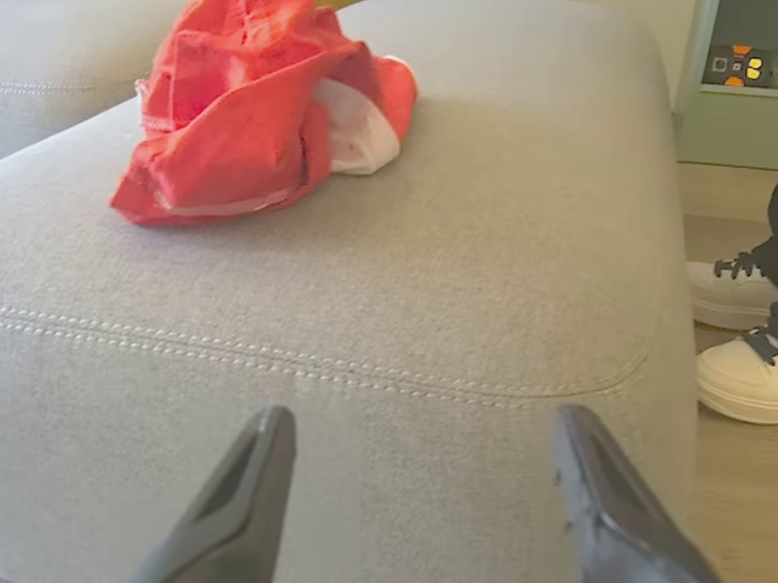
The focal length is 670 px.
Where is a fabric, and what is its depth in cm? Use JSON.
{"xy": [274, 98], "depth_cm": 33.7}
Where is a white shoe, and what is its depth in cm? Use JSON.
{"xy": [770, 377], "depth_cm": 80.7}
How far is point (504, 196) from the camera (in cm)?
42.3
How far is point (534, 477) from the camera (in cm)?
32.0
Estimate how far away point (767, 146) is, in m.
1.529
